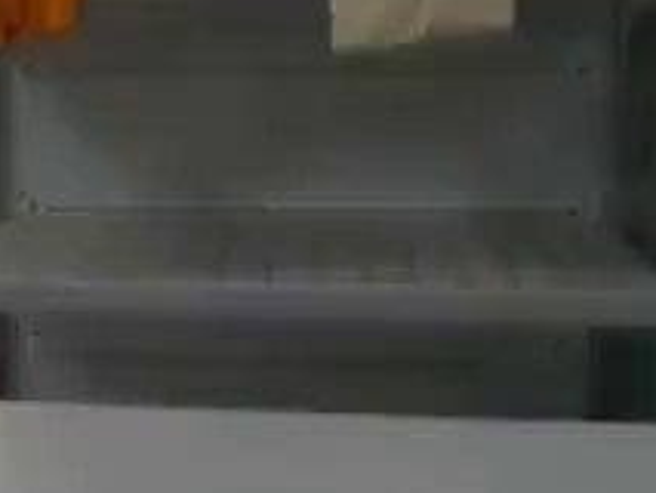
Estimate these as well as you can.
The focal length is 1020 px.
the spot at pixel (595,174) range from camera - 154.5 centimetres
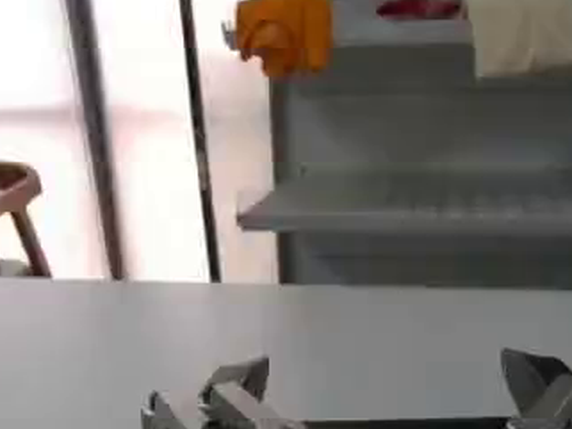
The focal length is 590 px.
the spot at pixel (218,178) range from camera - 191.6 centimetres
